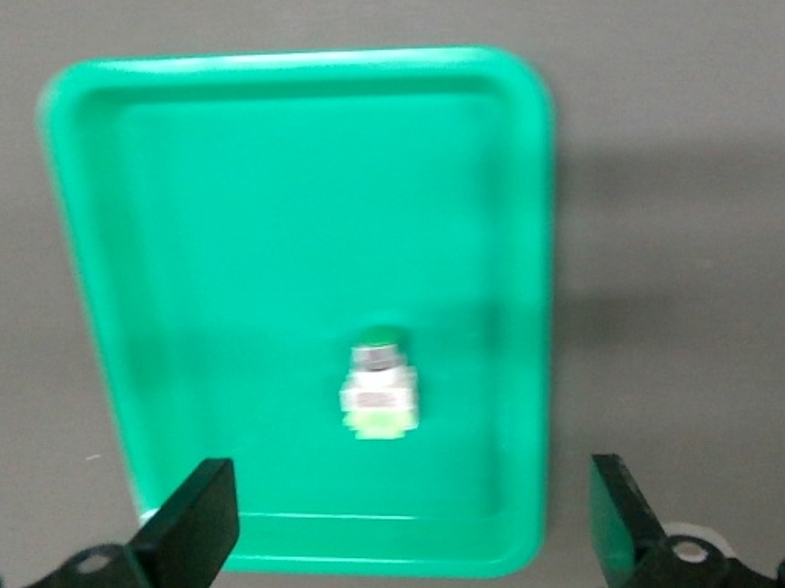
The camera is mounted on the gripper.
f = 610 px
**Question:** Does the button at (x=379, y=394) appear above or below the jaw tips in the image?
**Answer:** Above

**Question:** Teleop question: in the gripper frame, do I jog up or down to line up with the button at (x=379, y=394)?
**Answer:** Down

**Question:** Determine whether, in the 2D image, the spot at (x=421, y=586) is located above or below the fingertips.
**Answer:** Below

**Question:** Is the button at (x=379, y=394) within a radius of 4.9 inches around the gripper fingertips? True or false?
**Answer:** False

